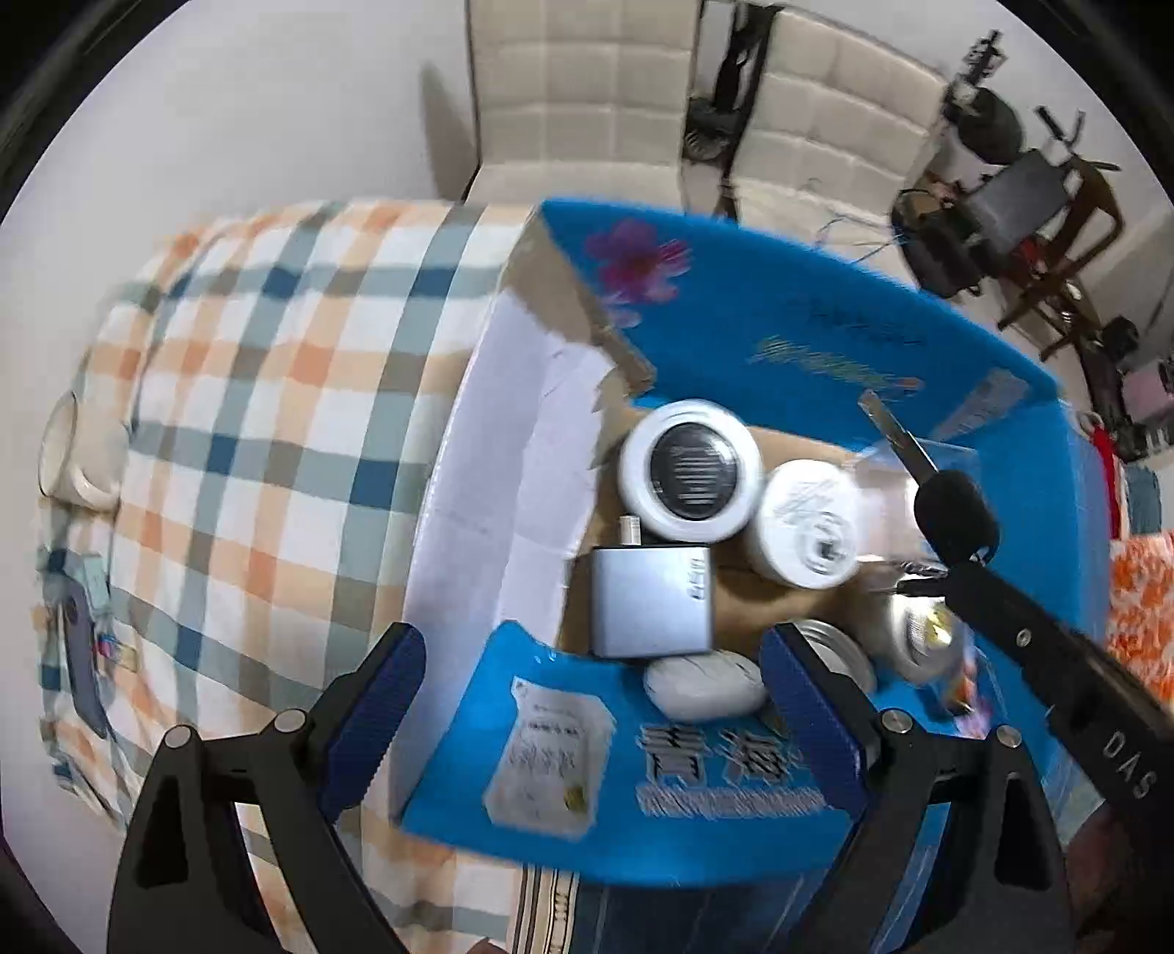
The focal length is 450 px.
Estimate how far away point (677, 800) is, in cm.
14.3
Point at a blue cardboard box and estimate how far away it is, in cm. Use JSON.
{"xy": [807, 352], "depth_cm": 20.2}
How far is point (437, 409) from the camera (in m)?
0.252
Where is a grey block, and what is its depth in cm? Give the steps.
Location: (649, 602)
Edges: (591, 602), (712, 602)
Size in the image = 712 − 591 = 121 px
True size ≈ 5.7 cm
Distance = focal length × true size ÷ size in the image = 450 × 5.7 ÷ 121 = 21.2 cm
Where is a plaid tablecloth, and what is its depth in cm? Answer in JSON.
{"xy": [256, 404], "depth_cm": 24.7}
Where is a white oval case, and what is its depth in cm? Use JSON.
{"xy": [705, 687], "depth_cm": 17.6}
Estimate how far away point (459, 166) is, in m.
0.856
